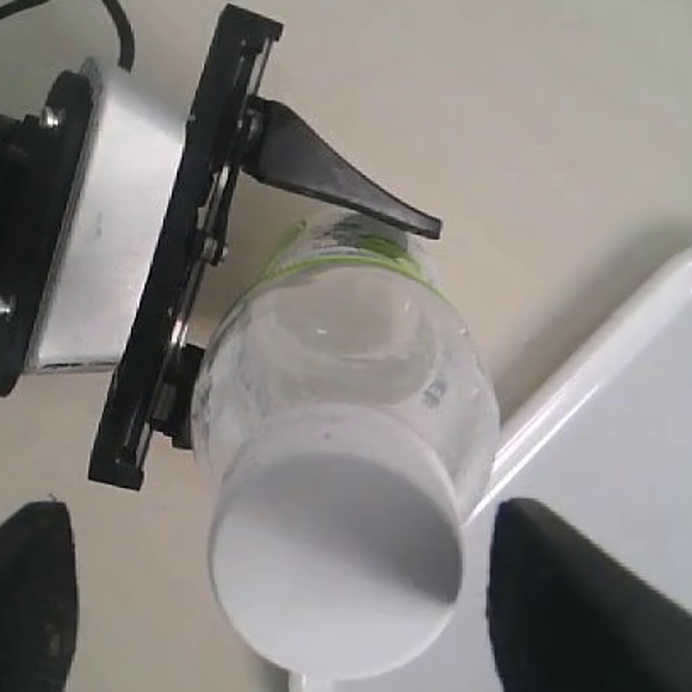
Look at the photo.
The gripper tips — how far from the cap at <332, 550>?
The gap is 0.007 metres.

